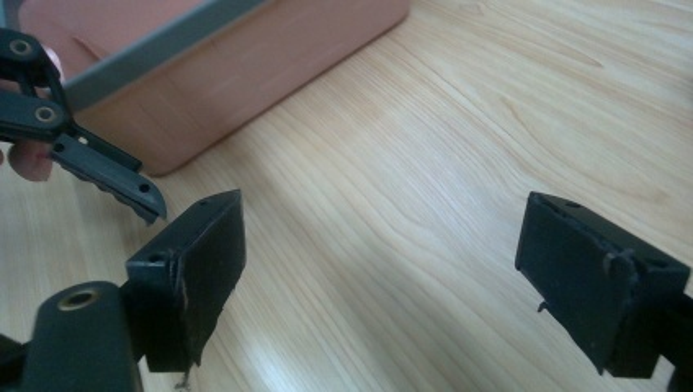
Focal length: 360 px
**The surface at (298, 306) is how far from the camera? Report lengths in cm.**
Its depth is about 18.4 centimetres.

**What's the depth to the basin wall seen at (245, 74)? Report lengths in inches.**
9.0 inches or so.

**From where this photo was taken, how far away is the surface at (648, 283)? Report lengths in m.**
Its depth is about 0.062 metres.

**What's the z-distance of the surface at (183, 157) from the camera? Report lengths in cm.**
24.5 centimetres or so.

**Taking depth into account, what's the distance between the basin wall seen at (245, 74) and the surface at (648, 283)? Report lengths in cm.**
Somewhere around 22.3 centimetres.

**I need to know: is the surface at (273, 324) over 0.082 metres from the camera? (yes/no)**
yes

